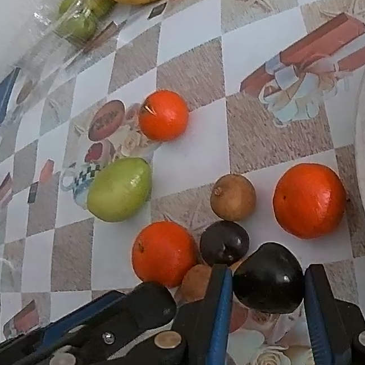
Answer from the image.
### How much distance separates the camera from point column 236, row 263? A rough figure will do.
About 18cm from the camera.

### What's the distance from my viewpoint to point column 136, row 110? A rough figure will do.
Approximately 30cm.

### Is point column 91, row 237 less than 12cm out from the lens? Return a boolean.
false

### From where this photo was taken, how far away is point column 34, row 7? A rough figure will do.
52cm from the camera.

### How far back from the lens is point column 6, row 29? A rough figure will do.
Close to 56cm.

